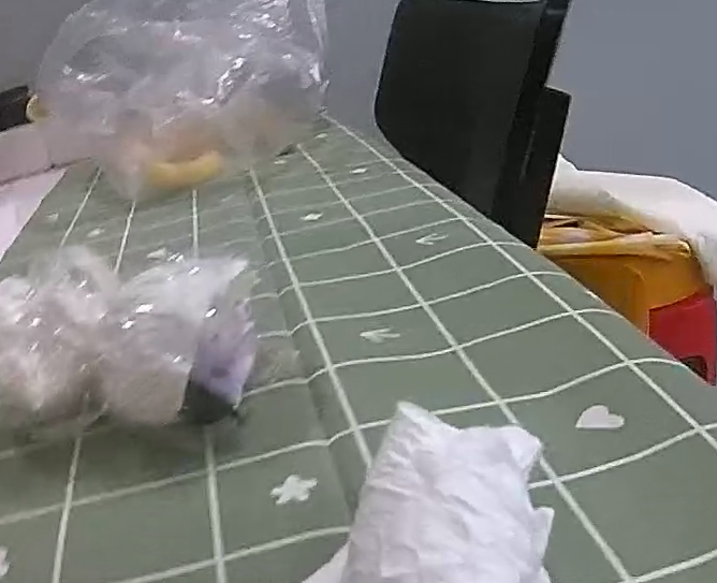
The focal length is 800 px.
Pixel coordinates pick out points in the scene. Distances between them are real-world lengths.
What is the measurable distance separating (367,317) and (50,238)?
0.328m

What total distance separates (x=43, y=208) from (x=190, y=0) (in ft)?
0.847

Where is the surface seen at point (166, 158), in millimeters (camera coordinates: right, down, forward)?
(-148, -108, 613)

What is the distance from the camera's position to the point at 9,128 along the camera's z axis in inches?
34.42

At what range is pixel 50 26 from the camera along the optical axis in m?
0.918

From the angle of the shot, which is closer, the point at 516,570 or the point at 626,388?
the point at 516,570

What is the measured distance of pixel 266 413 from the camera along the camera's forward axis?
0.277 metres

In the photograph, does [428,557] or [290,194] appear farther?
[290,194]

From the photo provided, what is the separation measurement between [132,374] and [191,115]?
0.381 metres

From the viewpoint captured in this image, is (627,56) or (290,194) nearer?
(290,194)

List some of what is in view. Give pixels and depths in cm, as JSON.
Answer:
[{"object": "crumpled white plastic bag", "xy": [449, 527], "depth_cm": 11.5}, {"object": "green checked tablecloth", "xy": [653, 506], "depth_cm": 20.1}]

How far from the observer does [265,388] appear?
295 millimetres

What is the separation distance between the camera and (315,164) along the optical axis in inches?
24.78

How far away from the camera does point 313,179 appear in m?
0.583

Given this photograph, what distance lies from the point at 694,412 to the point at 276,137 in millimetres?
466

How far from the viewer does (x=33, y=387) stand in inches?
10.25

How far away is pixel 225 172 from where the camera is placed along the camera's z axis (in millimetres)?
642

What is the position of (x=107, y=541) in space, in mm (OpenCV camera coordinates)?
(-75, 70, 220)
